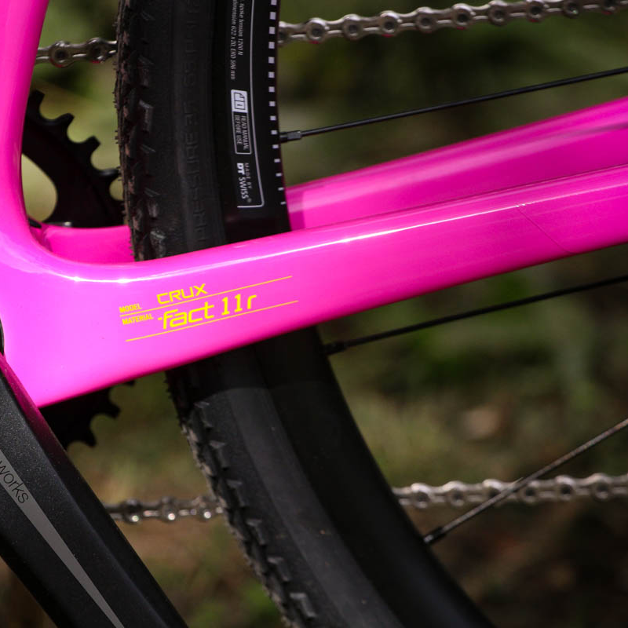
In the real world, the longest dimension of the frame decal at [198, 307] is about 72 millimeters.
